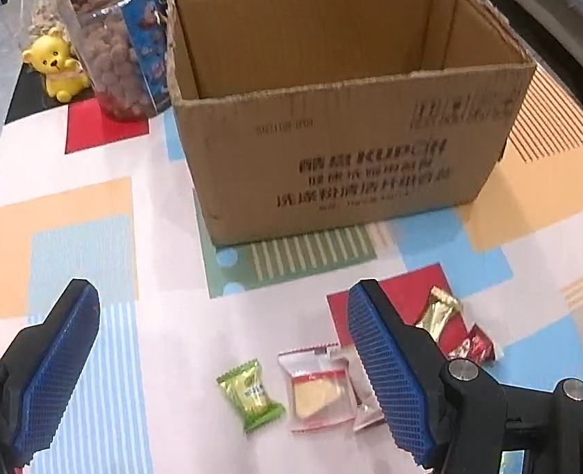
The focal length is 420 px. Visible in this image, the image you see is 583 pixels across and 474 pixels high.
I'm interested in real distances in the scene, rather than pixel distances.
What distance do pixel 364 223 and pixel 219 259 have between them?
4.68 inches

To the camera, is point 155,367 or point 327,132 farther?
point 155,367

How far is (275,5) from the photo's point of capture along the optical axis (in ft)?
0.984

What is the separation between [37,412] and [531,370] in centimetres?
32.3

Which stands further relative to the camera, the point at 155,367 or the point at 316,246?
the point at 316,246

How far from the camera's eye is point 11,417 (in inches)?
2.43

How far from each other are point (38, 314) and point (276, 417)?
20.6 centimetres

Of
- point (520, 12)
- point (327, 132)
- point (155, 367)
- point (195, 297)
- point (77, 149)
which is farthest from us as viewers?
point (520, 12)

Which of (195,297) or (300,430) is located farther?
(195,297)

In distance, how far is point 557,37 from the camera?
2.913 ft

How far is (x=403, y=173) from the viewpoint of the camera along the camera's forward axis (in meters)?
0.286

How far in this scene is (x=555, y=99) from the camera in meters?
0.419

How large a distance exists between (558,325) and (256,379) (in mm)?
243

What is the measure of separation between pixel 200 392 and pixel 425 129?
0.748ft

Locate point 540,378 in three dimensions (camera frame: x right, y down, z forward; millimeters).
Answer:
(195, 114, 275)

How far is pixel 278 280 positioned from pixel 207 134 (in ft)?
0.453

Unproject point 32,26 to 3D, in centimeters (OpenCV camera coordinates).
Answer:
(-30.7, -24.7, 39.0)

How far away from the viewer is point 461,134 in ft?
0.856

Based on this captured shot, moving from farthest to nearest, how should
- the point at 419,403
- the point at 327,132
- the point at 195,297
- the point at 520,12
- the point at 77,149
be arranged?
the point at 520,12
the point at 77,149
the point at 195,297
the point at 327,132
the point at 419,403

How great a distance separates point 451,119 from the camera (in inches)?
9.65

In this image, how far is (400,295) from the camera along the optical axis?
313 millimetres

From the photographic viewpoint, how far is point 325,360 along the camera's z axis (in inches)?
11.20

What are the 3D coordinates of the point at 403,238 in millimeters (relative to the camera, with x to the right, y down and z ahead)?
(91, 3, 337)
